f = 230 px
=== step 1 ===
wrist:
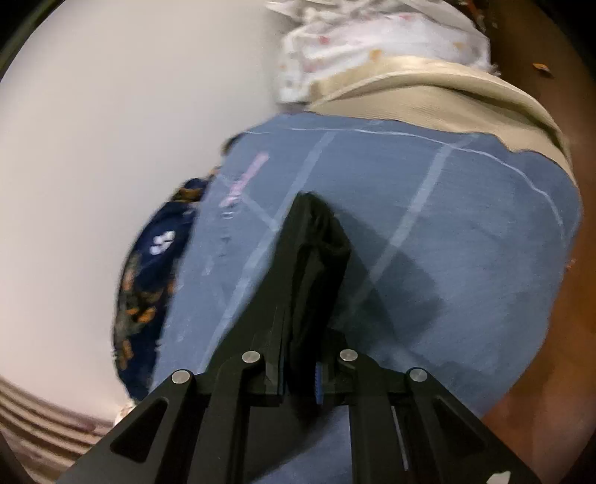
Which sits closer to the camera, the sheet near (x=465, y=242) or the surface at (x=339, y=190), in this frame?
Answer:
Pretty sure it's the sheet near (x=465, y=242).
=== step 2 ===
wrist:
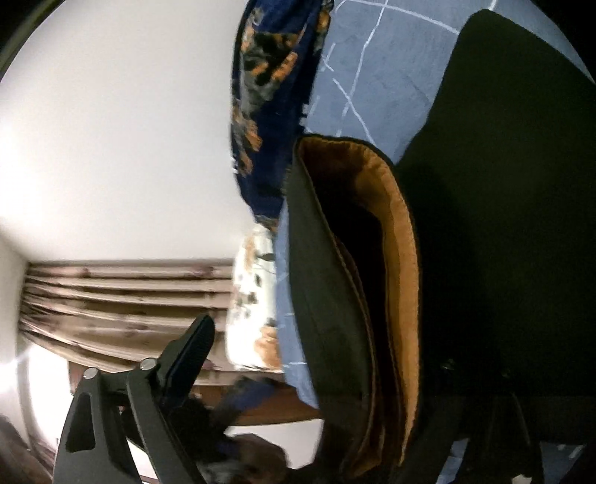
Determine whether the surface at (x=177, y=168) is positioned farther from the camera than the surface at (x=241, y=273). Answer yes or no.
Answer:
No
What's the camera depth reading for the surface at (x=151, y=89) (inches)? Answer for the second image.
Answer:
Looks like 15.7 in.
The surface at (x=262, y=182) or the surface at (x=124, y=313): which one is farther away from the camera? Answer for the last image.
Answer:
The surface at (x=124, y=313) sits farther back.
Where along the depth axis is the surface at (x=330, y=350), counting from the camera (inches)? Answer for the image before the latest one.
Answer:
Depth: 3.2 in.
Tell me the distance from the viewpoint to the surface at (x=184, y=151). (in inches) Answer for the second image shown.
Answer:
24.3 in or so.
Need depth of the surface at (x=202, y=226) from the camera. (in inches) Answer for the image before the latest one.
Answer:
18.0 in from the camera.
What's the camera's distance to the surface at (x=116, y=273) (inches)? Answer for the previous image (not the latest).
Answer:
That's 22.4 in.
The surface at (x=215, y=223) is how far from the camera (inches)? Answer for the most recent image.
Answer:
Somewhere near 38.7 in.
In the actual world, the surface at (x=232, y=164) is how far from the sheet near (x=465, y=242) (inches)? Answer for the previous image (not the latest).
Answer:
approx 17.4 in
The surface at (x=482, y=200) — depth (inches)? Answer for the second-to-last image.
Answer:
Estimated at 3.6 in.
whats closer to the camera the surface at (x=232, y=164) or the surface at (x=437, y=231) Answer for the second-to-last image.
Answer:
Looks like the surface at (x=437, y=231).
